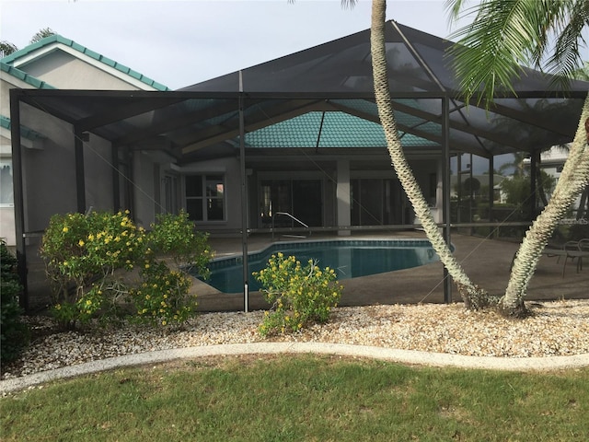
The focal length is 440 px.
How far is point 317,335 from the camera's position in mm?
4746

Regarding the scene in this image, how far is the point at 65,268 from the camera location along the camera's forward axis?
445cm

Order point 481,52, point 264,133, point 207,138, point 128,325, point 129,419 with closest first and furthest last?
point 129,419
point 481,52
point 128,325
point 207,138
point 264,133

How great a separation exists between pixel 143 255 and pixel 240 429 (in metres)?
2.55

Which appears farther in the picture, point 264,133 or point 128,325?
point 264,133

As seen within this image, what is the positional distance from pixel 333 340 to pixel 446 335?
3.90ft

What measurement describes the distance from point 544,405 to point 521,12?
3528 millimetres

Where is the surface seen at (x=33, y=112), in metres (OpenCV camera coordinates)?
(-4.59, -1.90, 7.65)

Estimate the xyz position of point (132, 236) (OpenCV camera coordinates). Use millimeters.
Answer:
(-1690, 159, 4555)

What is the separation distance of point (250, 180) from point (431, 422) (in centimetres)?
1597

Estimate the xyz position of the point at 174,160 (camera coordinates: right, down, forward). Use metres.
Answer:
(-3.96, -1.99, 14.37)

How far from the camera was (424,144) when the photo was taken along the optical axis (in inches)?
640

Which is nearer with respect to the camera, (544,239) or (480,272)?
(544,239)

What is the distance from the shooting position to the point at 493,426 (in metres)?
2.88

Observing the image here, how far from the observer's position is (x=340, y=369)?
3.78 meters

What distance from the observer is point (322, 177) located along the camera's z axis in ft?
62.5

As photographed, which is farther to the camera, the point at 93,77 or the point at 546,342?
the point at 93,77

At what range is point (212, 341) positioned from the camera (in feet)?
15.3

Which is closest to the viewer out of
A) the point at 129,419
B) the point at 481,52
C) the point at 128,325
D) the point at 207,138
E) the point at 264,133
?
the point at 129,419

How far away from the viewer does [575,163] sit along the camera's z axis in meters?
4.58

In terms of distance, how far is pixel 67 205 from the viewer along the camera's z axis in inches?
316

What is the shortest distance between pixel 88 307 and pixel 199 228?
12185 mm

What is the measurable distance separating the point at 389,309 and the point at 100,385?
3.67 m
